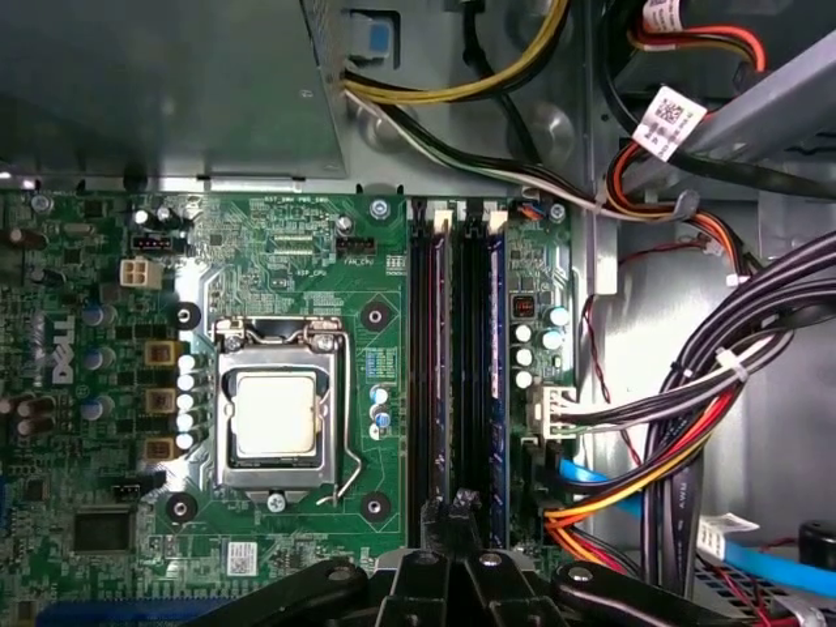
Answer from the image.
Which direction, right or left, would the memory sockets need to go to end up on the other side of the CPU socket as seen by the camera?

left

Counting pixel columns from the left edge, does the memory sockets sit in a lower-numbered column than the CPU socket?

no

